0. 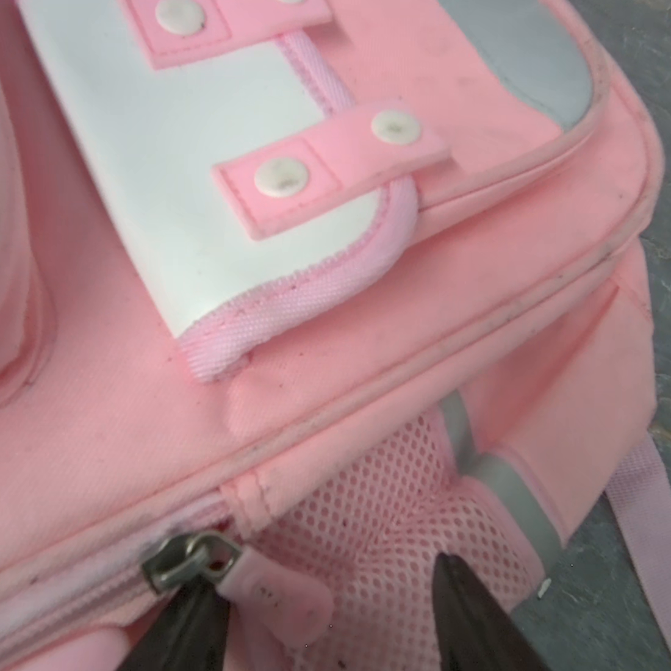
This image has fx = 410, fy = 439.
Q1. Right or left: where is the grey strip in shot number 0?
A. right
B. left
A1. A.

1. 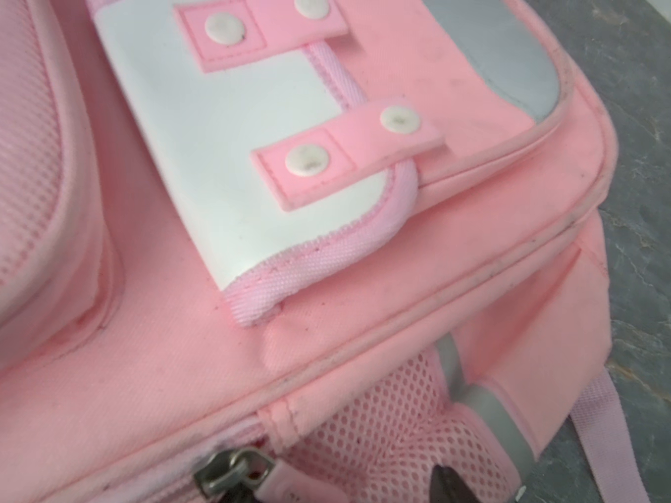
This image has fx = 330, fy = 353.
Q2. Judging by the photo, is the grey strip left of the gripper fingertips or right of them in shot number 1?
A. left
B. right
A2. B.

